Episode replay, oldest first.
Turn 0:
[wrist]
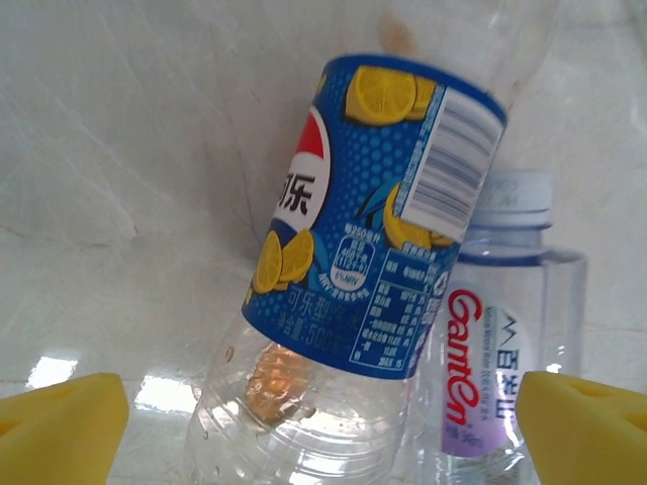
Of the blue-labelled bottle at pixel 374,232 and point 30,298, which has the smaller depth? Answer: the blue-labelled bottle at pixel 374,232
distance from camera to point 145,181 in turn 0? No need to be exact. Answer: 13 cm
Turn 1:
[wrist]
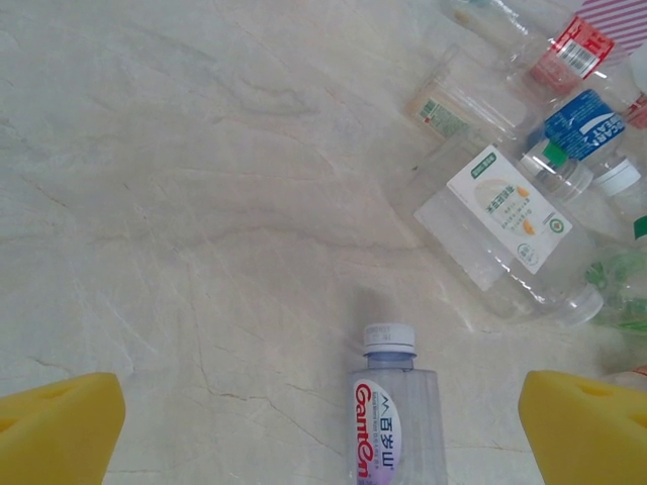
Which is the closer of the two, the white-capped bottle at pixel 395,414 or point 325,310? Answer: the white-capped bottle at pixel 395,414
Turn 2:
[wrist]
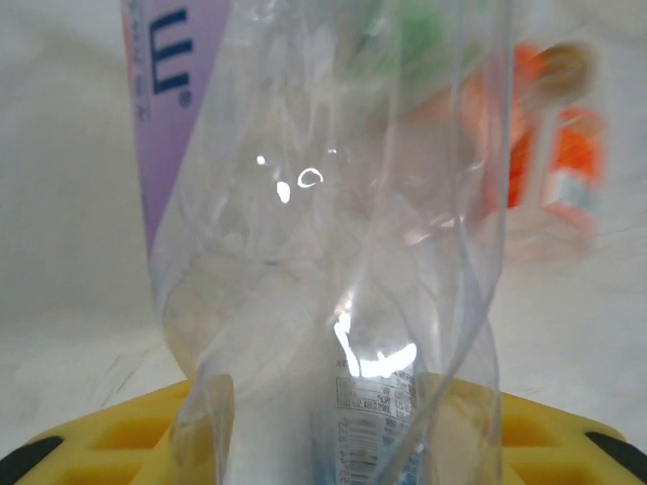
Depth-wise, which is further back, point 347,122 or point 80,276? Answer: point 347,122
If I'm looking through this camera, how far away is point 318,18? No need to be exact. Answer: 23 cm
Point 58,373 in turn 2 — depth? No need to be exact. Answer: 17 cm
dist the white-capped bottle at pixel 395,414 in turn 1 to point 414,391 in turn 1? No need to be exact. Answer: 2 cm
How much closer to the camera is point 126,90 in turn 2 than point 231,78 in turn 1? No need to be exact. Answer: 14 cm
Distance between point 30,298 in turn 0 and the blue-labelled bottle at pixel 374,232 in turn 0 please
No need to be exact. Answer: 12 cm
